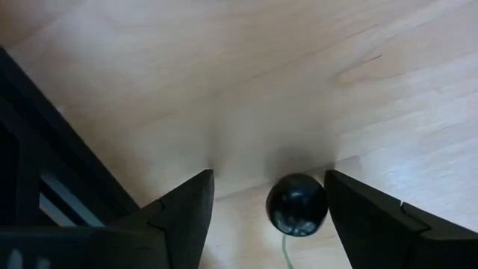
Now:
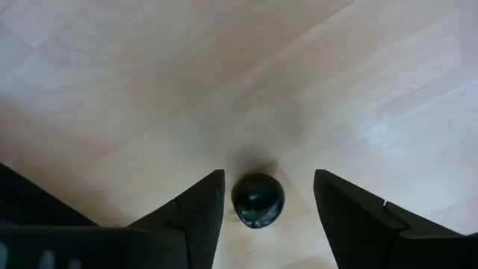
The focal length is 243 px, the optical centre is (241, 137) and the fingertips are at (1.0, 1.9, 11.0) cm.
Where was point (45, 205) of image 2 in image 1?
[84, 162]
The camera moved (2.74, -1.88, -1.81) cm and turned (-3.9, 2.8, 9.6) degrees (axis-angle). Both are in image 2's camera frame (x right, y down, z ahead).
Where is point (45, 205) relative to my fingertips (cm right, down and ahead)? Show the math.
Same point in image 1: (84, 162)
Lens distortion: small
Corrected for the turn = (84, 162) rotated by (3.9, -2.8, -9.6) degrees = (73, 173)
Disparity in y = 173 - 205 = -32 px
Pixels from centre = 173 - 137 = 36 px
Depth = (focal length * move down - pixels from centre * move ahead) / disparity = (243 * (-1.88) - 36 * (-1.81)) / (-32) = (-456.84 - (-65.16)) / (-32) = -391.68 / (-32) = 12.2 cm
Right of the camera ~ -10.0 cm
Down from the camera ~ 3.5 cm
Offset = (right, down, depth) - fingertips = (-10.0, 3.5, 12.2) - (1.0, 1.9, 11.0) = (-11.0, 1.6, 1.2) cm
Would closing now pinch that exact spot? no
